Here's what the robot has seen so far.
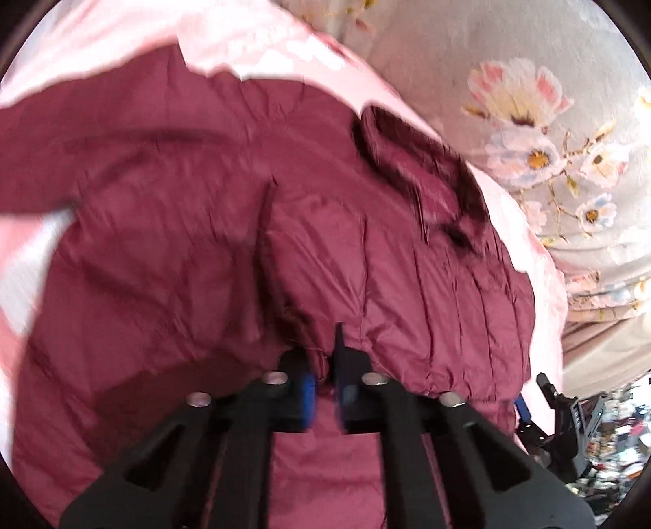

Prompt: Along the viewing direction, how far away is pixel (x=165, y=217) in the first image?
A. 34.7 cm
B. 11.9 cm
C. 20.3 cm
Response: B.

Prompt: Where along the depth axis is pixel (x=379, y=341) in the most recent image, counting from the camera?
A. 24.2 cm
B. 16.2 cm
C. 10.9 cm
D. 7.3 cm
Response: B.

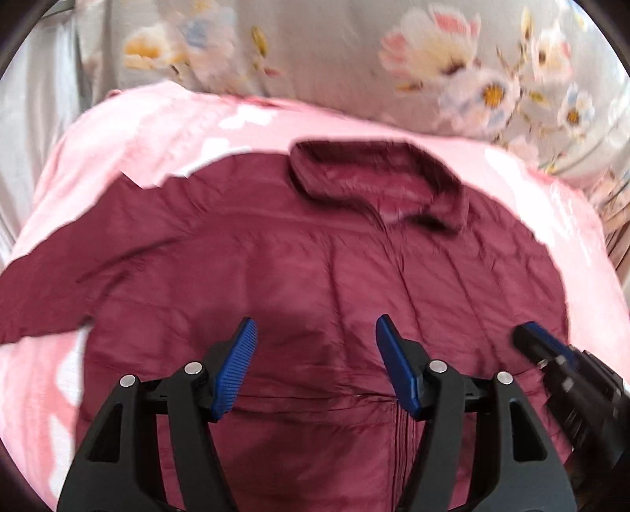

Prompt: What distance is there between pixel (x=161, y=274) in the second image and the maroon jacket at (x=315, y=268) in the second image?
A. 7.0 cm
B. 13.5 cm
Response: B.

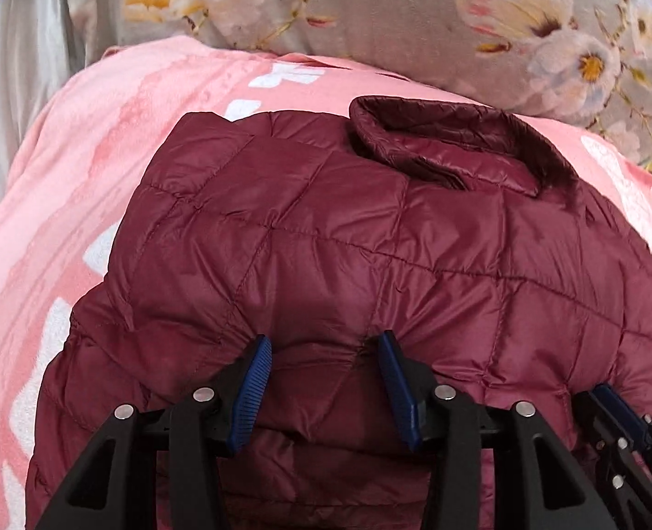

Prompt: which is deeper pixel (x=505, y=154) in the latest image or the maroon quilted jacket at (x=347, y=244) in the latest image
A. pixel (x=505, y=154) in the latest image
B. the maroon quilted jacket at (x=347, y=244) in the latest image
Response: A.

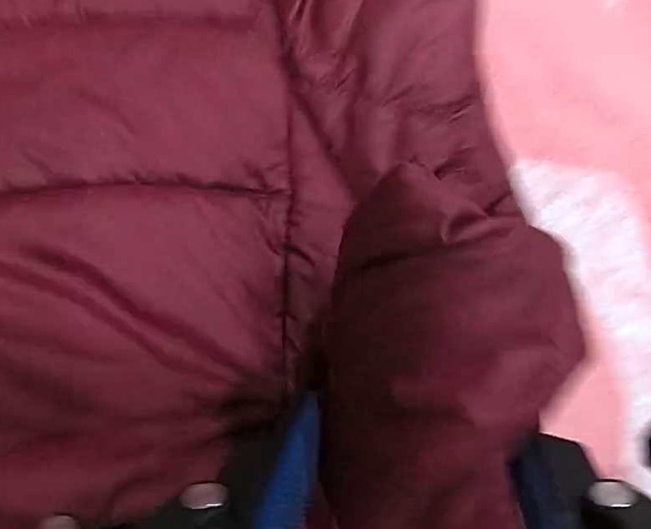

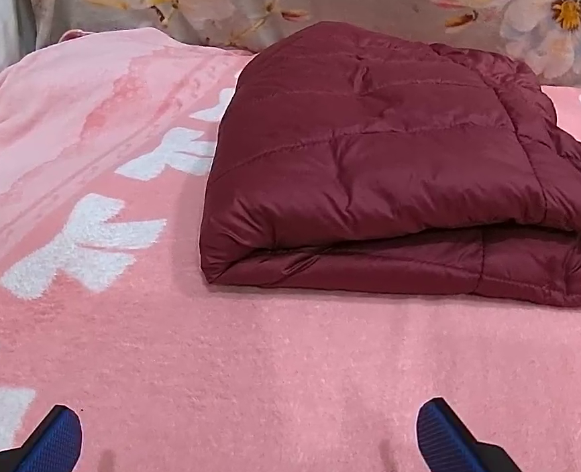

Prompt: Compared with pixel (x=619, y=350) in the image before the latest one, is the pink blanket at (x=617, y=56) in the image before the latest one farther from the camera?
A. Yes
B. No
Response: A.

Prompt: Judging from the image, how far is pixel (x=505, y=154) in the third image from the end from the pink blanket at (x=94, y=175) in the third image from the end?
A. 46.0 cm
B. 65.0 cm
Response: A.

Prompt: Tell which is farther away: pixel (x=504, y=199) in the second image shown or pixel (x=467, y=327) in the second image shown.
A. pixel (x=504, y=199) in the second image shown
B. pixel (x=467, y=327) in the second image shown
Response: A.

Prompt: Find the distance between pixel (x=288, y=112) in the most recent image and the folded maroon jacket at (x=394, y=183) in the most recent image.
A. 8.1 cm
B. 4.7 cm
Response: A.

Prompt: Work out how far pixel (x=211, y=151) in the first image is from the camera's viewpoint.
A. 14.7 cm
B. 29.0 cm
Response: A.

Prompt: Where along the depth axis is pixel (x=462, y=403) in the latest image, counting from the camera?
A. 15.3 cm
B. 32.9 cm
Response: A.

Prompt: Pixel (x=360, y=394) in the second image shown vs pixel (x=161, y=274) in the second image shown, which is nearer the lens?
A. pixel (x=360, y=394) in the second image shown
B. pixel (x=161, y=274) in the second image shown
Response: A.

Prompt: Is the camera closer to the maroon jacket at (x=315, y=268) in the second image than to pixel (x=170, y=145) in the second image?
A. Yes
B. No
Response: A.

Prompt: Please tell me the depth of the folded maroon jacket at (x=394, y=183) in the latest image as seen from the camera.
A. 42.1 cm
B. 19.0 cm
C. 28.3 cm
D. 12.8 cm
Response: B.

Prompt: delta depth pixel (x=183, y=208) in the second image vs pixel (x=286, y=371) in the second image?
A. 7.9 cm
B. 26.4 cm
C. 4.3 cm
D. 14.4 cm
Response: A.

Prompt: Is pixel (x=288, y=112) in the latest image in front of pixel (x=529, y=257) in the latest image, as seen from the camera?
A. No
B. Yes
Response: A.

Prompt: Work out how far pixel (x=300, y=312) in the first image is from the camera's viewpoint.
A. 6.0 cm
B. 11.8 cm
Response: B.

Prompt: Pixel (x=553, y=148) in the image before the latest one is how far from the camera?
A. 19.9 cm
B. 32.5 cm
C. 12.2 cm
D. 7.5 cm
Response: B.

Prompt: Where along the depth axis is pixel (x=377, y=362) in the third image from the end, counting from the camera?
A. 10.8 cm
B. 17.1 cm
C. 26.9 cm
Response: A.

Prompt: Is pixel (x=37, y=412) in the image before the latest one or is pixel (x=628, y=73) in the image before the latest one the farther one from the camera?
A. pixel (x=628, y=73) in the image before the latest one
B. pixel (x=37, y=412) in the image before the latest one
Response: A.

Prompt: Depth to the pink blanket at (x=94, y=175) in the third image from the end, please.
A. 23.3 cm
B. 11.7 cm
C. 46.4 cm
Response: A.

